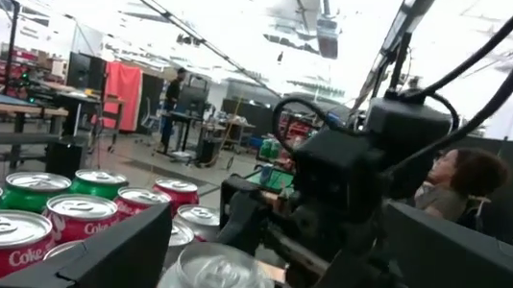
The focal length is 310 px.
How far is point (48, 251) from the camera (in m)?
0.20
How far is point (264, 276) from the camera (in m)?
0.17
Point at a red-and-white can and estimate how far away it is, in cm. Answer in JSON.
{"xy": [81, 214], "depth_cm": 24.4}
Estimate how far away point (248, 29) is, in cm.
504.6
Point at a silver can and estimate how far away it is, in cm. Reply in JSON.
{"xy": [200, 217], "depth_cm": 30.5}
